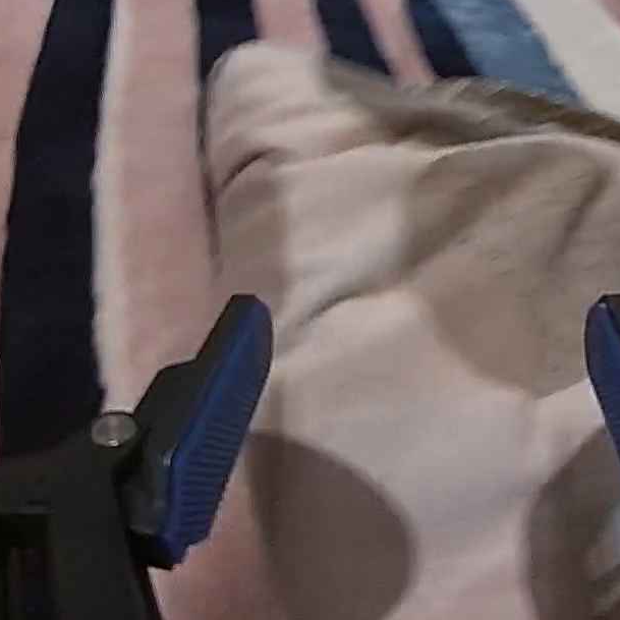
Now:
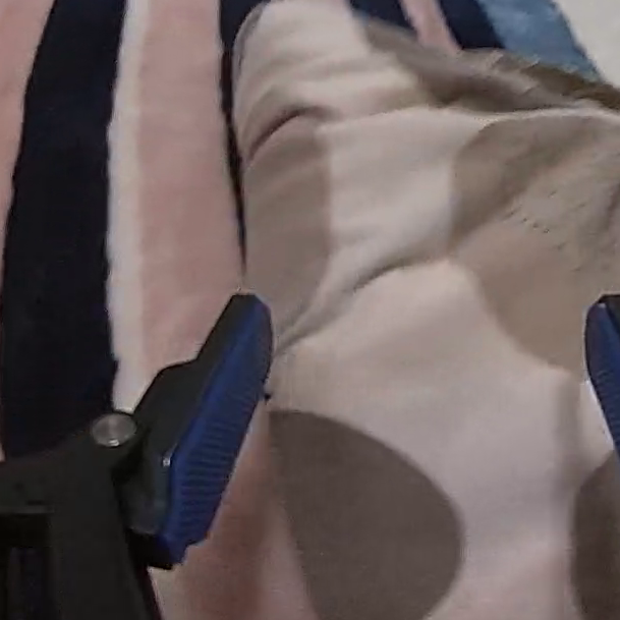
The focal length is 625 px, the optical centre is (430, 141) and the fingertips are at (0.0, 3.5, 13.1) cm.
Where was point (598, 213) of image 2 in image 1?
[553, 236]
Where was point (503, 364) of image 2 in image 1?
[455, 386]
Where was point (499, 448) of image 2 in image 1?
[451, 464]
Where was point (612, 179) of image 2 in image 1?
[568, 203]
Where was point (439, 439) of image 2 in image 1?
[393, 457]
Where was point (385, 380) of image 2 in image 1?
[340, 403]
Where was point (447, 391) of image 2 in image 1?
[400, 413]
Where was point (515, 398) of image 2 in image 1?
[467, 417]
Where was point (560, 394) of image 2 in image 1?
[513, 412]
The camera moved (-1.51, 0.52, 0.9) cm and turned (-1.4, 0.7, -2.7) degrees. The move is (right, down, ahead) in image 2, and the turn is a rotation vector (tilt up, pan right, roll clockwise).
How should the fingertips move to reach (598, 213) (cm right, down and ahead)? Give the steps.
Same point in image 1: (553, 236)
Lens distortion: small
Without the rotation = (553, 236) rotated by (1.4, -0.7, 2.7) degrees = (540, 226)
Disparity in x = 540 − 598 = -58 px
Pixels from centre = 540 − 430 = 110 px
Depth = (focal length × move right − pixels from centre × move ahead) / disparity = (625 × (-1.51) − 110 × 0.9) / (-58) = (-943.75 − 99) / (-58) = -1042.75 / (-58) = 18.0 cm
Right of the camera ≈ 5.0 cm
Down from the camera ≈ 2.1 cm
From the fingertips = (right, down, depth) − fingertips = (5.0, 2.1, 18.0) − (0.0, 3.5, 13.1) = (5.0, -1.4, 4.9) cm
Would closing now pinch that exact spot? no
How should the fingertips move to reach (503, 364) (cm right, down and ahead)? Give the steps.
Same point in image 1: (455, 386)
Lens distortion: large, but it has little effect on this depth
Without the rotation = (455, 386) rotated by (1.4, -0.7, 2.7) degrees = (436, 369)
Disparity in x = 436 − 503 = -67 px
Pixels from centre = 436 − 430 = 6 px
Depth = (focal length × move right − pixels from centre × move ahead) / disparity = (625 × (-1.51) − 6 × 0.9) / (-67) = (-943.75 − 5.4) / (-67) = -949.15 / (-67) = 14.2 cm
Right of the camera ≈ 1.7 cm
Down from the camera ≈ 5.4 cm
From the fingertips = (right, down, depth) − fingertips = (1.7, 5.4, 14.2) − (0.0, 3.5, 13.1) = (1.7, 1.9, 1.1) cm
Would closing now pinch that exact spot? no
